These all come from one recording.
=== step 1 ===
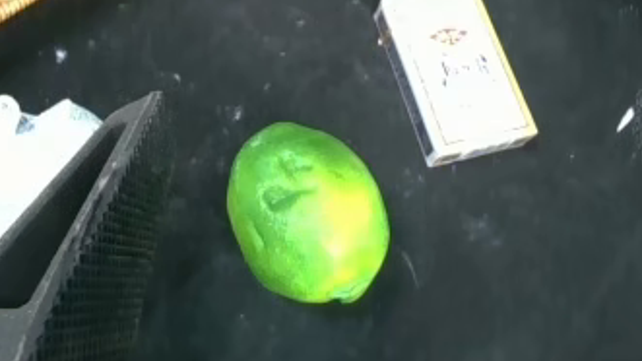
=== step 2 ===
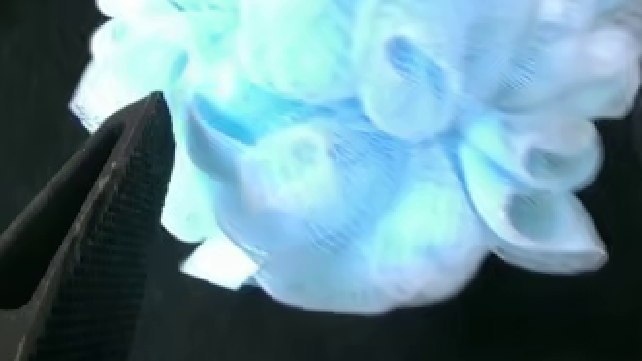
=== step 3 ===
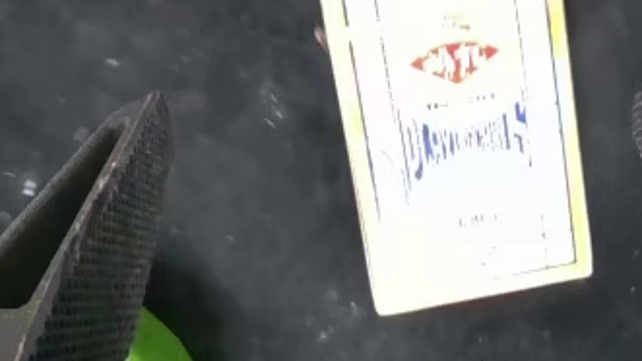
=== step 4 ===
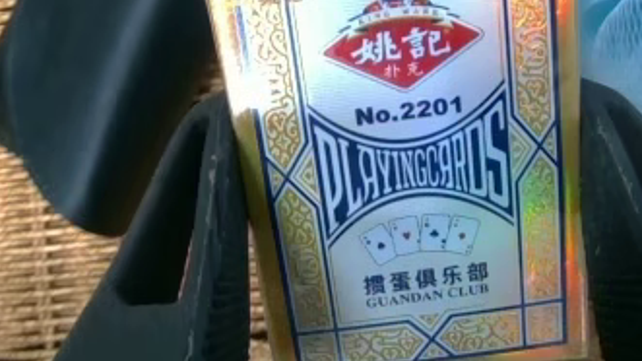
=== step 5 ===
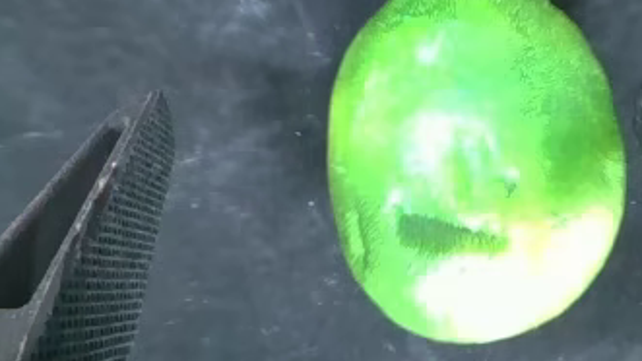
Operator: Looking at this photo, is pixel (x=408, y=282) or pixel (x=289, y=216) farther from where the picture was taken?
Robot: Pixel (x=289, y=216)
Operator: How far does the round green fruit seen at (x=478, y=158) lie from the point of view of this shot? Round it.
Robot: About 11 centimeters
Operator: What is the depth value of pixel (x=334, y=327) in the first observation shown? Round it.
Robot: About 30 centimeters
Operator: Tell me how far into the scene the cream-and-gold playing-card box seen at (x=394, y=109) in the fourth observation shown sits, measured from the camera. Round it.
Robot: About 10 centimeters
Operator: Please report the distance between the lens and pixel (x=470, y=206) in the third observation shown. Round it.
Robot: About 17 centimeters
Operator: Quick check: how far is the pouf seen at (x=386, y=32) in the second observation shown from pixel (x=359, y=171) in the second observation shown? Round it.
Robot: About 3 centimeters
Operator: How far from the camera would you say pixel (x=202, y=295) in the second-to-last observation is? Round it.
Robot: About 8 centimeters
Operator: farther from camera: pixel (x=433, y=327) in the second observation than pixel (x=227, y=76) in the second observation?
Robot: Yes
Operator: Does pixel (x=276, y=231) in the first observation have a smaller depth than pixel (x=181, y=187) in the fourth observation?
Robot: No
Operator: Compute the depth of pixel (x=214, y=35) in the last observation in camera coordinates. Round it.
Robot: About 15 centimeters
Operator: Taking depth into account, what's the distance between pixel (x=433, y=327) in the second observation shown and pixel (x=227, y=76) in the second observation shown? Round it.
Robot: About 15 centimeters
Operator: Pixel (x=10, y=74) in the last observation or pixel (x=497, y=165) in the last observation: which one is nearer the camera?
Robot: Pixel (x=497, y=165) in the last observation
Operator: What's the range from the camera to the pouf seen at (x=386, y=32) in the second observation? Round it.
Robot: About 11 centimeters
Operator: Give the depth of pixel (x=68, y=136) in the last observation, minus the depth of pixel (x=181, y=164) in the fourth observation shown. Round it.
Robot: 7 centimeters
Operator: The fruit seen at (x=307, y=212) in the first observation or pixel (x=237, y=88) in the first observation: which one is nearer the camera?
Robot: The fruit seen at (x=307, y=212) in the first observation
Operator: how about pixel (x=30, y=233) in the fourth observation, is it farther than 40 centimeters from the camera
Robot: No
